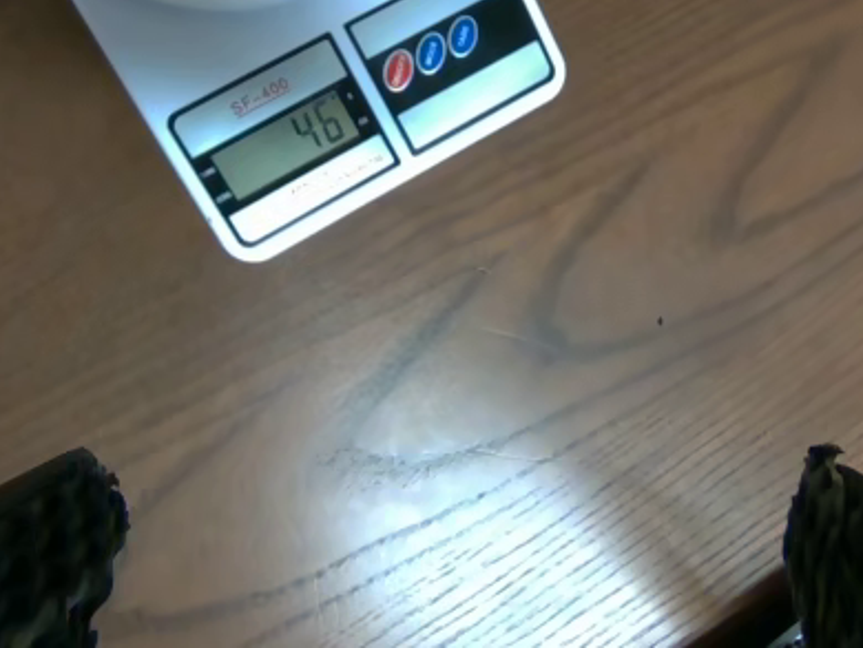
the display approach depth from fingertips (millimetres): 192
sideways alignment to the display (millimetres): left: 55
